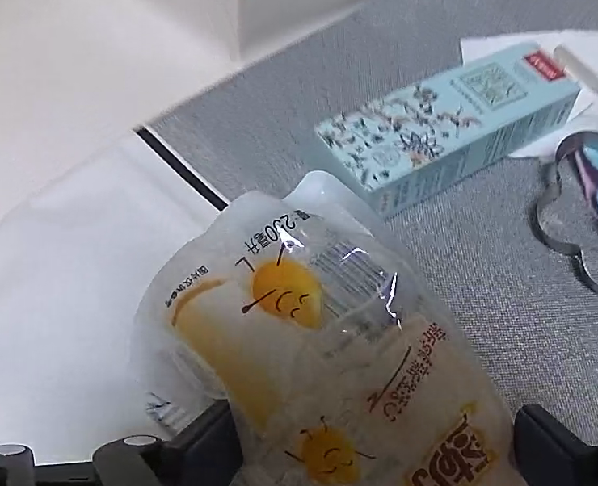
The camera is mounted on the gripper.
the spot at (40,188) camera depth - 280 mm
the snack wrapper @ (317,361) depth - 136 mm
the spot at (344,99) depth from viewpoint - 298 mm
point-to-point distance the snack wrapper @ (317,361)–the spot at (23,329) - 140 mm
